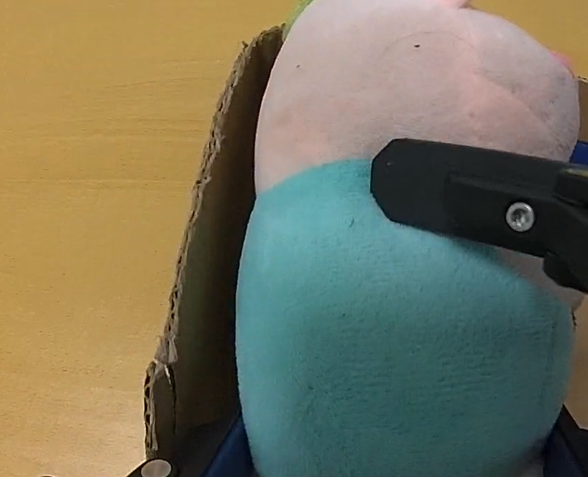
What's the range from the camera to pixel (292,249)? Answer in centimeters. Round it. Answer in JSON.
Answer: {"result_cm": 8}
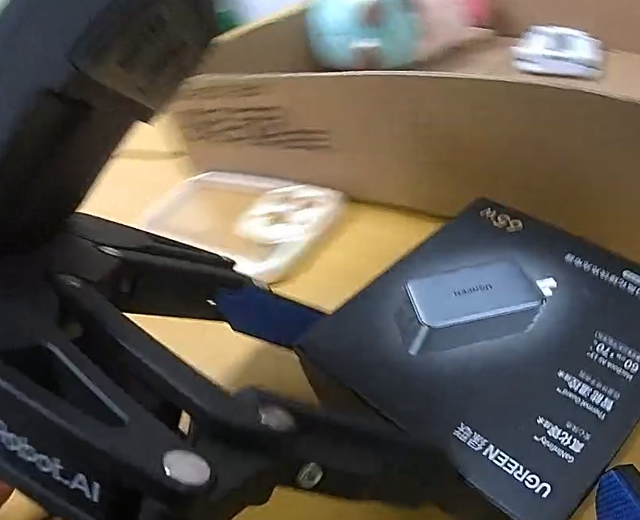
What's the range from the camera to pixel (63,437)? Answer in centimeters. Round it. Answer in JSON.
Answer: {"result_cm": 6}
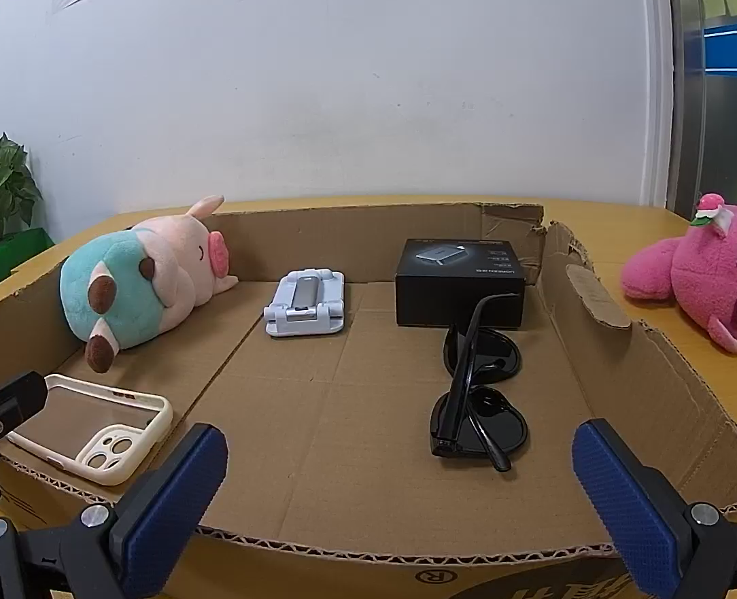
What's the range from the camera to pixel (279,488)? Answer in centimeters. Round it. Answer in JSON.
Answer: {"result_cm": 19}
